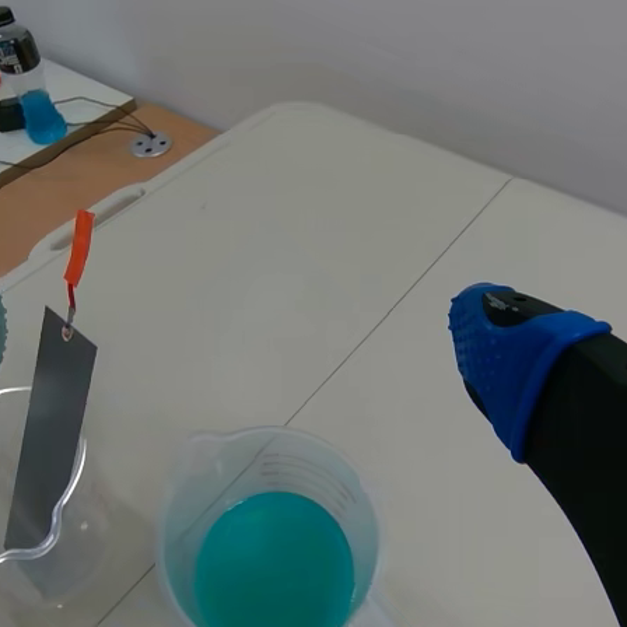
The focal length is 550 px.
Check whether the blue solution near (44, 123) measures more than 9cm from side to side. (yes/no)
no

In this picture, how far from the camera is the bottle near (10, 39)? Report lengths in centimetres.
84.5cm

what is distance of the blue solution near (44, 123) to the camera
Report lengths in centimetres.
96.1cm

